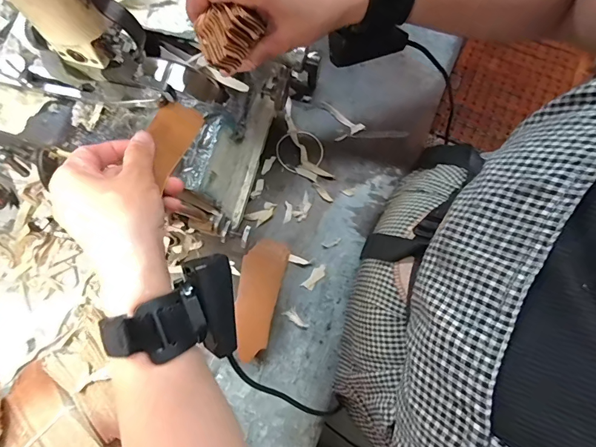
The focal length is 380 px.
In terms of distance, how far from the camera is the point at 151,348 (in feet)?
0.712

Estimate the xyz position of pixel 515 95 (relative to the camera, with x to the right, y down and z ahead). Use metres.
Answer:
(0.386, -0.227, 0.677)

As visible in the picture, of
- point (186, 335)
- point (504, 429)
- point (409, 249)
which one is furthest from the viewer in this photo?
point (409, 249)

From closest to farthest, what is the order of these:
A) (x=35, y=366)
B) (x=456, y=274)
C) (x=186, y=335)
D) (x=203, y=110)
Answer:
1. (x=456, y=274)
2. (x=186, y=335)
3. (x=203, y=110)
4. (x=35, y=366)

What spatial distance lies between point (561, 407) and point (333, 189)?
1.077ft

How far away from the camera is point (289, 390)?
40.3 centimetres

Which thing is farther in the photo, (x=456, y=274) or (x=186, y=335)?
(x=186, y=335)

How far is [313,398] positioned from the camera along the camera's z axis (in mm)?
403

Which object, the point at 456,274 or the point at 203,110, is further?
the point at 203,110

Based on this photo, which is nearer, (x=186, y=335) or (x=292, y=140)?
(x=186, y=335)

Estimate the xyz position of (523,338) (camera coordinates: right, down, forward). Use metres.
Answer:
(0.101, 0.051, 0.171)

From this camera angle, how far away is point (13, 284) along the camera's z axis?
16.55 inches

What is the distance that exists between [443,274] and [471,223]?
0.032 m

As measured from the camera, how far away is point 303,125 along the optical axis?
47.2cm

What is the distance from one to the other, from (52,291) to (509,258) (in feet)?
1.446

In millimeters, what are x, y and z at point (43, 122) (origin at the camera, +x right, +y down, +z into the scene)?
(-212, -84, 318)

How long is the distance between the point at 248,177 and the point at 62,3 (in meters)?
0.247

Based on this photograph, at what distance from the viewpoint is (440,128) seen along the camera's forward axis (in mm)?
663

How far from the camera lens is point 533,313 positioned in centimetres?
17.2

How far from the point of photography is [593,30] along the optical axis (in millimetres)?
291

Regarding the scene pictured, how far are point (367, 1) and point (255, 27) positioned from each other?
90 mm

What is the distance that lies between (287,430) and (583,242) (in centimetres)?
33.5

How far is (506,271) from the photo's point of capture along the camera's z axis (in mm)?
187
